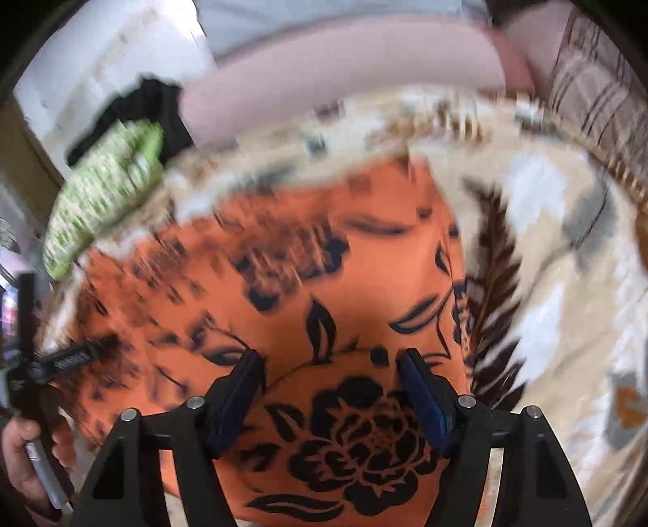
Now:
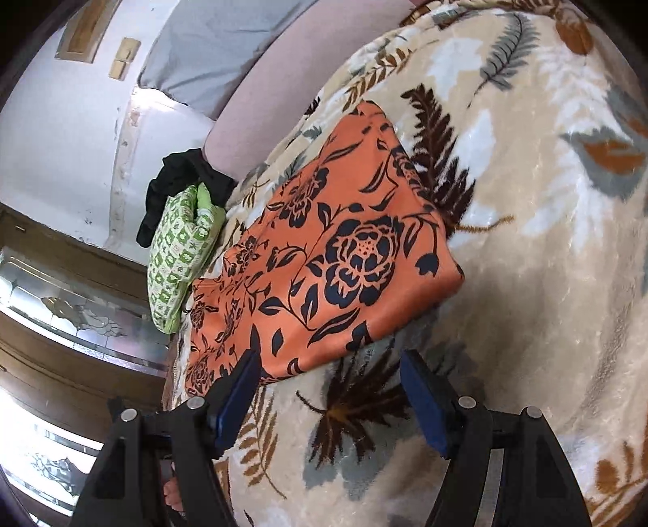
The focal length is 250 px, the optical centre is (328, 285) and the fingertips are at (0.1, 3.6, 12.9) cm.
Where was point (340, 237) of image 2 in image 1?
[345, 405]
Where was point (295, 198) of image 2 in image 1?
[265, 241]
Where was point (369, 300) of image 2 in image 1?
[362, 505]
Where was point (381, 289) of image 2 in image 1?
[384, 500]
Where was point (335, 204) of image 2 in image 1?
[348, 328]
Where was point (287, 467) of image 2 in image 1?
out of view
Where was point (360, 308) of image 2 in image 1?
[344, 506]
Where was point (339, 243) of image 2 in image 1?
[341, 415]
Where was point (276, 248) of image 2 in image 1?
[209, 317]
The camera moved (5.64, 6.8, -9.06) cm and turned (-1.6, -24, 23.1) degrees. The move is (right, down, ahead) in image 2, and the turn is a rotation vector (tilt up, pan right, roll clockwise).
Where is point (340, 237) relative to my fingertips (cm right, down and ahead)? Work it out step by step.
In image 1: (345, 405)
Lens distortion: small
With the camera's turn undone = (345, 405) rotated by (1.6, 24, -23.1) degrees = (512, 374)
Shift in x = 512 - 340 = 172 px
Pixels from centre = 512 - 328 = 184 px
Depth = (focal length × move right - pixels from centre × move ahead) / shift = (250 × 5.64 - 184 × (-9.06)) / 172 = (1410 - (-1667.04)) / 172 = 3077.04 / 172 = 17.9 cm
Right of the camera = (x - centre x) × depth / focal length = (340 - 328) × 17.9 / 250 = 0.9 cm
Down from the camera = (y - centre y) × depth / focal length = (237 - 285) × 17.9 / 250 = -3.4 cm
Offset = (right, down, depth) - fingertips = (0.9, -3.4, 17.9) - (0.1, 3.6, 12.9) = (0.8, -7.0, 5.0) cm
Between the fingers? no
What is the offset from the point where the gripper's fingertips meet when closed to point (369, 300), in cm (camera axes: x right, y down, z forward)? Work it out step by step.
In image 1: (362, 505)
Lens distortion: too large to triangulate
Estimated depth ≈ 15.1 cm
Right of the camera = (x - centre x) × depth / focal length = (369 - 328) × 15.1 / 250 = 2.5 cm
Down from the camera = (y - centre y) × depth / focal length = (300 - 285) × 15.1 / 250 = 0.9 cm
Offset = (right, down, depth) - fingertips = (2.5, 0.9, 15.1) - (0.1, 3.6, 12.9) = (2.4, -2.7, 2.2) cm
Between the fingers? no
